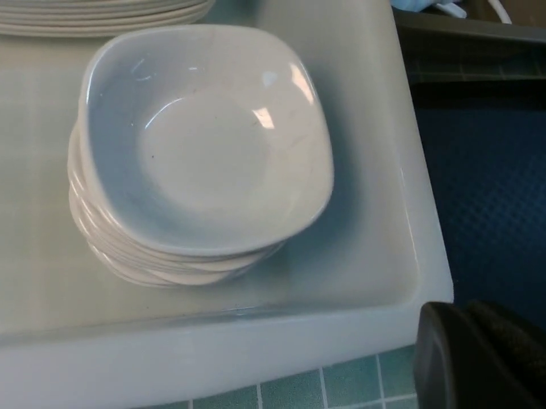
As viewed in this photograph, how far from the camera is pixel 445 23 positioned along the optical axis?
1.309ft

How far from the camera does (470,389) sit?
0.087m

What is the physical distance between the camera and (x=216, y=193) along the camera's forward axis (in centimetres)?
28.0

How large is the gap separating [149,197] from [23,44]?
19.9 cm

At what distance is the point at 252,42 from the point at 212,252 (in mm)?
118

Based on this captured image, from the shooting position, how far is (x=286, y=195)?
27.7 cm

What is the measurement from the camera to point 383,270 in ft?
0.951

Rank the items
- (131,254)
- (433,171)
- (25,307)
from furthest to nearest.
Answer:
(433,171)
(25,307)
(131,254)

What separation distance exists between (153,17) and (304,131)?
6.36 inches

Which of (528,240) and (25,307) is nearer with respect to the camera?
(25,307)

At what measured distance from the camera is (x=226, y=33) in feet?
0.923

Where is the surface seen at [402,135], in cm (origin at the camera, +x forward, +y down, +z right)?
(28.4, -3.8, 7.1)

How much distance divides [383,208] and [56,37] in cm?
27.5

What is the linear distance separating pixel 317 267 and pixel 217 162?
0.117 m

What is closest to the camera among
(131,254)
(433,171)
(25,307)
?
(131,254)

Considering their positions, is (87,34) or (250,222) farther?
(87,34)

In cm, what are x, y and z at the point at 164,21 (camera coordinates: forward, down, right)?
(37.4, -13.3, -7.9)

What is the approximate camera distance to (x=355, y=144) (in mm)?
309

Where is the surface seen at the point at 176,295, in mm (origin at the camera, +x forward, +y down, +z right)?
(363, 65, -68)

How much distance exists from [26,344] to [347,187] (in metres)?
0.197

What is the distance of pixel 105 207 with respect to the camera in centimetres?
23.7

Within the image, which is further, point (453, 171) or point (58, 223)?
point (453, 171)

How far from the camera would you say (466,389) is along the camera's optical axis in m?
0.087
